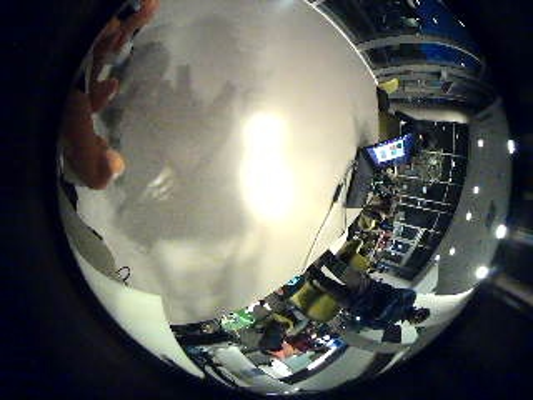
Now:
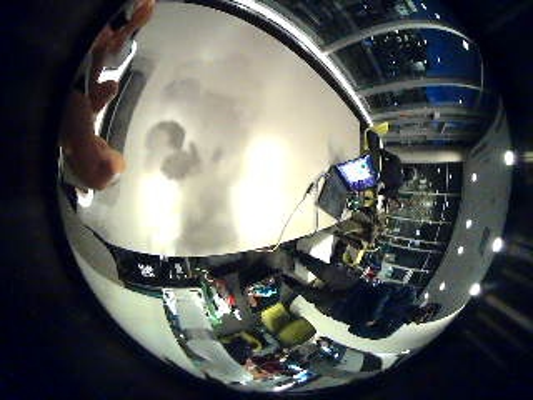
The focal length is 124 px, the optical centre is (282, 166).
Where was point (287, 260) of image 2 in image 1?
hidden
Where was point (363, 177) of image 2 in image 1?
[394, 157]
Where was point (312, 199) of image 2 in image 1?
[340, 203]
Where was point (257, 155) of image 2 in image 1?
[245, 187]
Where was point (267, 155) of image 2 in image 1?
[266, 177]
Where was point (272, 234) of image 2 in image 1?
[295, 268]
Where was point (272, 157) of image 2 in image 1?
[276, 175]
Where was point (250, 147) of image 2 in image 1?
[225, 176]
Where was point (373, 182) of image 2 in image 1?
[403, 160]
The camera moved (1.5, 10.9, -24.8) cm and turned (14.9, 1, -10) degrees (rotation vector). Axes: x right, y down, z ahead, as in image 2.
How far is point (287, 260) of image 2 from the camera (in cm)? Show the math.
In image 1: hidden, so can't triangulate
Estimated depth ≈ 137.2 cm
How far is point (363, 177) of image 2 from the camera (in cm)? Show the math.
In image 1: (394, 157)
Lens distortion: too large to triangulate
Estimated depth ≈ 72.5 cm
